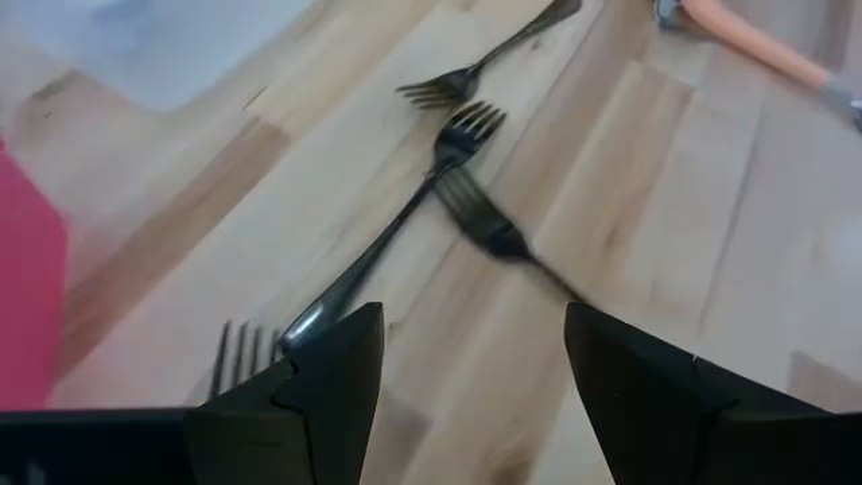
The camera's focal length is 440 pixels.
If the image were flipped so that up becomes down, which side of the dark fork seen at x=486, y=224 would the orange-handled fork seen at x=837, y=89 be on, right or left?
Right.
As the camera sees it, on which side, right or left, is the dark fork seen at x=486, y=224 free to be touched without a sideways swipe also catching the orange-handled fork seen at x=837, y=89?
Left.
